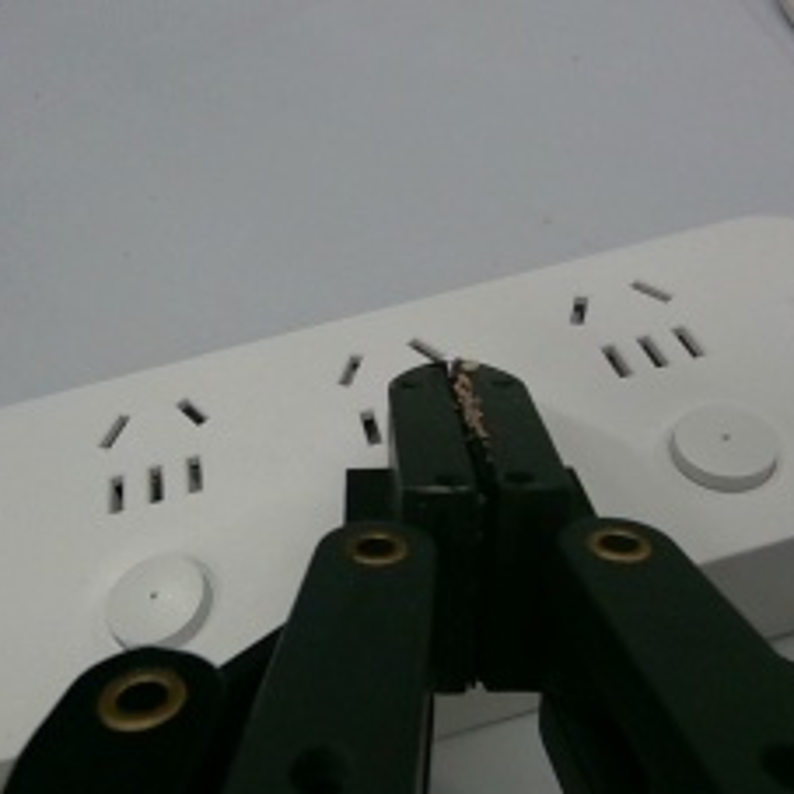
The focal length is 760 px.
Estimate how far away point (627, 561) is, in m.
0.068
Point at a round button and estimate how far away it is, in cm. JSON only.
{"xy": [725, 445], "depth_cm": 10.8}
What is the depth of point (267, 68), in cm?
33.2
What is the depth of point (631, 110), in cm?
25.4
